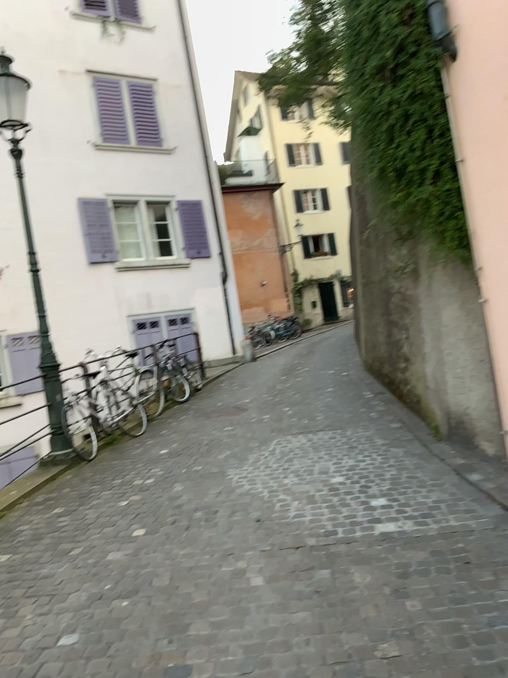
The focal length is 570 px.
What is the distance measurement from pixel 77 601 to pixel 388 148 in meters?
3.78

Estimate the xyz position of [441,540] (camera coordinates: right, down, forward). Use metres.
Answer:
(1.04, 1.13, 3.17)

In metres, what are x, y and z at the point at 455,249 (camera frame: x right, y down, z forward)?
(1.49, -0.65, 4.22)

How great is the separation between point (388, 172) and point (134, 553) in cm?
339

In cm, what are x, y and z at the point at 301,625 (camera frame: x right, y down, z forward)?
(21, 130, 256)

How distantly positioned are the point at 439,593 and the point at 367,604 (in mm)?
341

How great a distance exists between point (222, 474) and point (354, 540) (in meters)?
1.77

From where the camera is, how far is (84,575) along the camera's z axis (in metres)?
3.31

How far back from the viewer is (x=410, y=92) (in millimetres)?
4176

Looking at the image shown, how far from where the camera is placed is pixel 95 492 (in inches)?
190

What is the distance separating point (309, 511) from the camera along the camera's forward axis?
382 cm

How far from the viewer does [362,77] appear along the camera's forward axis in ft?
14.4

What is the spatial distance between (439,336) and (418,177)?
131 centimetres

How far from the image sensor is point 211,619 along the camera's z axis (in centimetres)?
269

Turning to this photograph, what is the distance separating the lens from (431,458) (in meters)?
4.52

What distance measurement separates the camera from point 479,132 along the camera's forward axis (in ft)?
12.3

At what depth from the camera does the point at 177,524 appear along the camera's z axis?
12.8 feet

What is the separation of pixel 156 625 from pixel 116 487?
2313 millimetres
